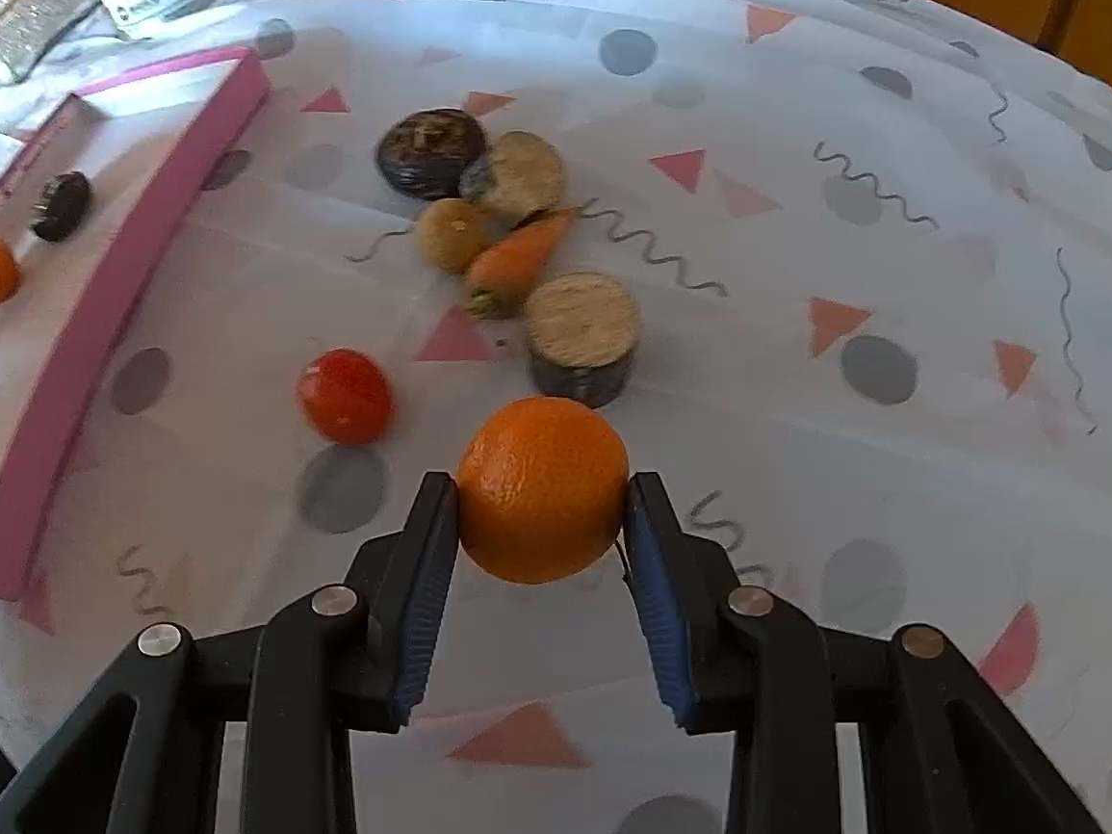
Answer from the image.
If someone viewed this photo upside down, would the carrot look higher than the red tomato near 347,395 to them?
Answer:
no
Would a hand coming straight in from the left edge of the frame pass the red tomato near 347,395's horizontal position before reaching the carrot's?
Answer:
yes
